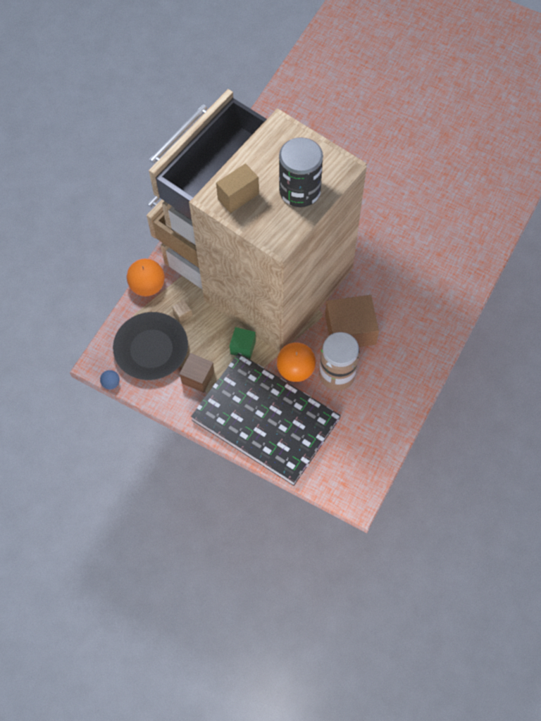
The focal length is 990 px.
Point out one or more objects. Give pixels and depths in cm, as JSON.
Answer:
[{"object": "block", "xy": [242, 342], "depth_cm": 199.6}, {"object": "ball", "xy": [109, 379], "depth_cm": 197.3}]

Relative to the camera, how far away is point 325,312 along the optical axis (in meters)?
2.047

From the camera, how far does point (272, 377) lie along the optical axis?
1989mm

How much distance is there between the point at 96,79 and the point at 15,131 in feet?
1.021

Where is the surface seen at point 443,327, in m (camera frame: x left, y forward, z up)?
(-0.361, 2.056, 0.070)

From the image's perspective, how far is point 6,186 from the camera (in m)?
2.998

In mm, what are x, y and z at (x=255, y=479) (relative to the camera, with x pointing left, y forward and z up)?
(40, 2617, -315)

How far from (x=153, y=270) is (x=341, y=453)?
0.539 metres

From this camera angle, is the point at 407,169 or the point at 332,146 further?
the point at 407,169

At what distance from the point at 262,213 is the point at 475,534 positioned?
1.215m

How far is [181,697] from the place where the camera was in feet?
7.860

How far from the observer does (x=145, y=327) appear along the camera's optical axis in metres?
2.052

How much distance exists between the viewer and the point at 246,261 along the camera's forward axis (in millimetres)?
1780

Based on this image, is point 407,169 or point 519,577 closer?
point 407,169

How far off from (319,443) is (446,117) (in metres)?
0.857

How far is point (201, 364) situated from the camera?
1.970 metres

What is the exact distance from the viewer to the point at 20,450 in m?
2.656

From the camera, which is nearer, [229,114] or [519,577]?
[229,114]
